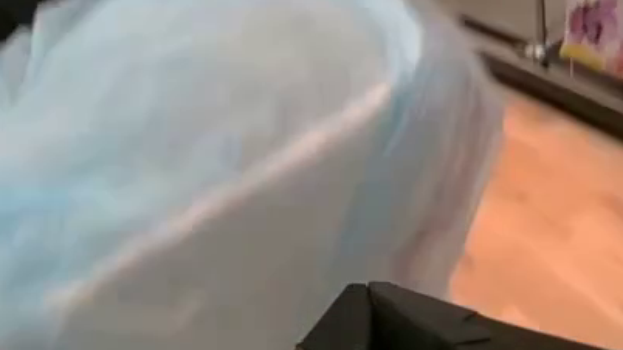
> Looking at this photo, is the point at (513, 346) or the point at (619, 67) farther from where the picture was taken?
the point at (619, 67)
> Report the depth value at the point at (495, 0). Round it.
approximately 240 cm
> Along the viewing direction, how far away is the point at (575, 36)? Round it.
approximately 154 cm
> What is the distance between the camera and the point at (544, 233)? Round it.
approximately 41 cm
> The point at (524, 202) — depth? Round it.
approximately 44 cm
